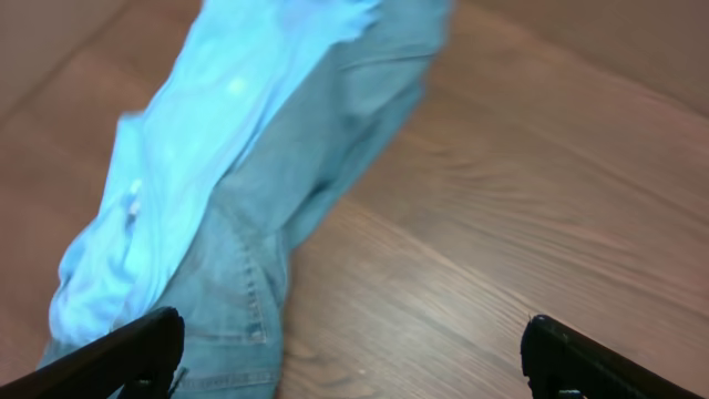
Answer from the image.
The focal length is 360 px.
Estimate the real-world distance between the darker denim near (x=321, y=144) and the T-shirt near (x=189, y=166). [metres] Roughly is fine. around 0.14 metres
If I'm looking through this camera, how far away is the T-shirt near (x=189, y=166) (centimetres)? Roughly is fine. around 36 centimetres
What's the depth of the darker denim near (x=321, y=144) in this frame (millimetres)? around 351 millimetres
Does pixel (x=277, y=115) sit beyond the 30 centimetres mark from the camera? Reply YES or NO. YES
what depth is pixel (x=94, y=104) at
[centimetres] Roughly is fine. around 43 centimetres
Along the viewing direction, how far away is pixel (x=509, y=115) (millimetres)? around 478 millimetres
